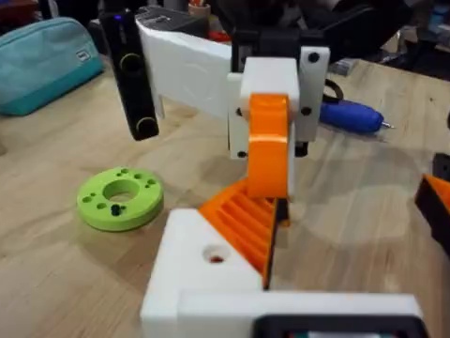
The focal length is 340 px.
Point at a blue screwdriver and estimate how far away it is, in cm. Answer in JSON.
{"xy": [348, 115], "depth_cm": 55.7}
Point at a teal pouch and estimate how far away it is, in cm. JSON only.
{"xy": [29, 66], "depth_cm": 50.9}
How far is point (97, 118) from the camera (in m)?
0.524
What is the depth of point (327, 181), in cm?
46.7
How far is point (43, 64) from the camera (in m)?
0.529
